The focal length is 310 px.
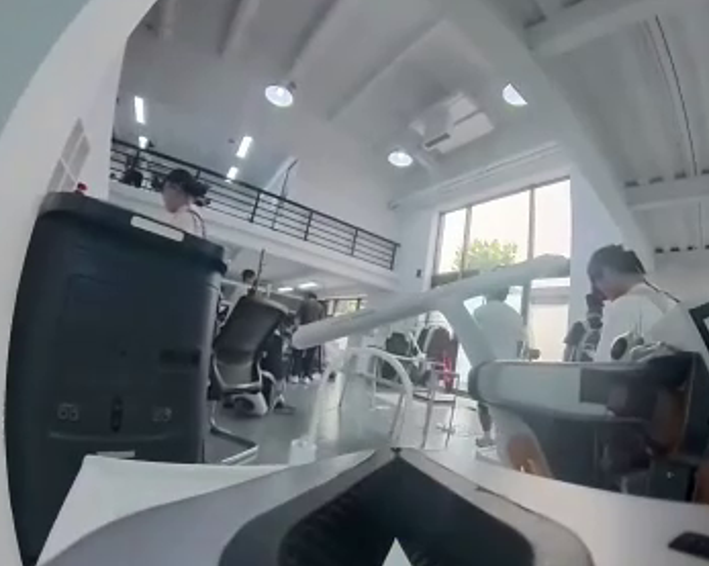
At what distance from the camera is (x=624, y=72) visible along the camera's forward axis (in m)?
1.233

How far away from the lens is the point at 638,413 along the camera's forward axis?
4.97 inches

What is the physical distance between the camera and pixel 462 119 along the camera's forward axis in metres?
4.961

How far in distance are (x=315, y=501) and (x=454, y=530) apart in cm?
3.8

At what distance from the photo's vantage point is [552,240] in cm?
461.2

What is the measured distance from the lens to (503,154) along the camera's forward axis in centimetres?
502.2

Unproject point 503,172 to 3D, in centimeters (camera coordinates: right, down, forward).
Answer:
(277.3, -211.7, 525.4)

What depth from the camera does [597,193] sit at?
2.051 meters

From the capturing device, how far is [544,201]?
15.948ft

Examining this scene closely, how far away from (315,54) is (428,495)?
630.2cm

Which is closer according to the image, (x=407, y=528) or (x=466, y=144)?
(x=407, y=528)

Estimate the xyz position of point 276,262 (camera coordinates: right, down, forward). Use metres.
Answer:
(-1.613, -0.425, 6.384)

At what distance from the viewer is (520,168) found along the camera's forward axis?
196.71 inches

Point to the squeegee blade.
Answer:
[423, 307]

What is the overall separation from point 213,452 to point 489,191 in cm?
623.0

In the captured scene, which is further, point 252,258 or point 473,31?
point 252,258

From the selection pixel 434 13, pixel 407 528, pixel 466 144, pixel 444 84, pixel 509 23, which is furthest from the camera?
pixel 466 144

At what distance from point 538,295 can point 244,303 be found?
476.6cm
